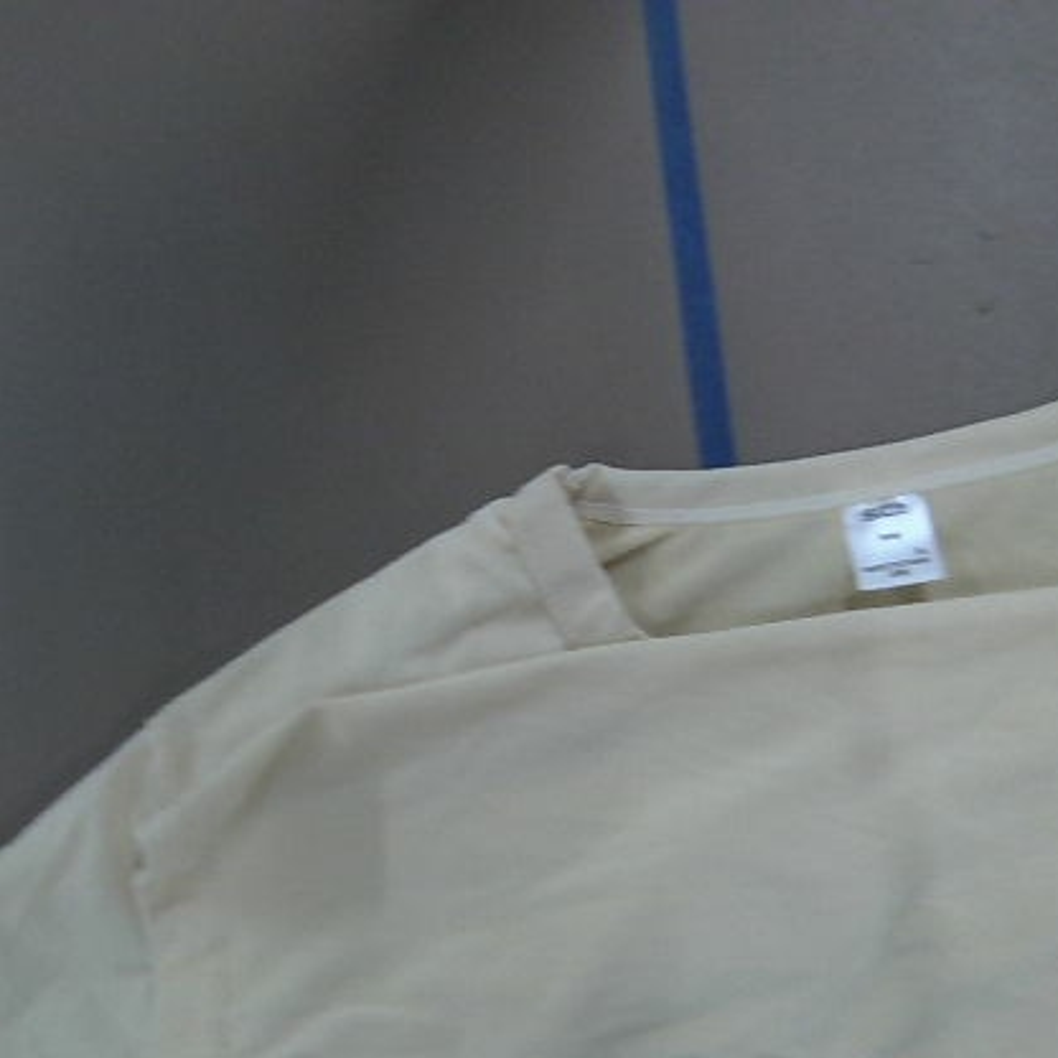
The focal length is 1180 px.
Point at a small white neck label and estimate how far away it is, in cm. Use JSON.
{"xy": [896, 553], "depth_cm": 30.6}
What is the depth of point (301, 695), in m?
0.33
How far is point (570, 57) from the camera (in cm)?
35.6
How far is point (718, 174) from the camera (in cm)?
33.9
